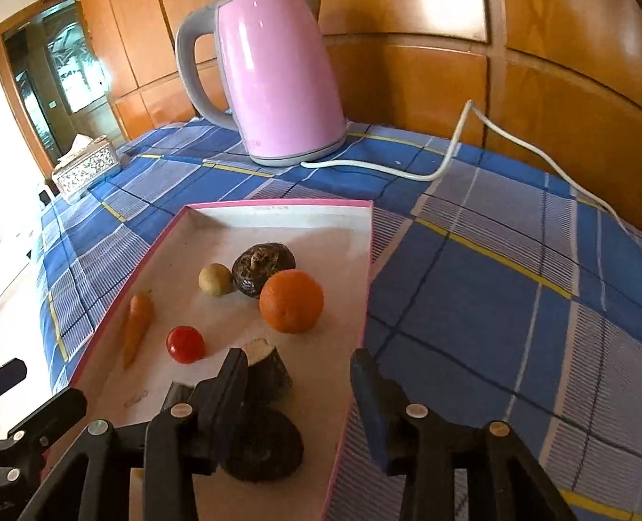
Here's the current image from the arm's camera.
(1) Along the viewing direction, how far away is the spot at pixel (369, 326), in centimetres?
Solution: ~18.6 cm.
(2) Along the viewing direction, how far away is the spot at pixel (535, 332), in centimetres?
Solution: ~16.6 cm.
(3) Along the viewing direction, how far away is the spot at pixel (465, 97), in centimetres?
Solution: ~33.2 cm.
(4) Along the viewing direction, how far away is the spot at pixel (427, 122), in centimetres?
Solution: ~39.6 cm.
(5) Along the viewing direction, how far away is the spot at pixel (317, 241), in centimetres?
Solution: ~24.3 cm.
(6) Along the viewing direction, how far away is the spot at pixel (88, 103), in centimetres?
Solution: ~269.5 cm.
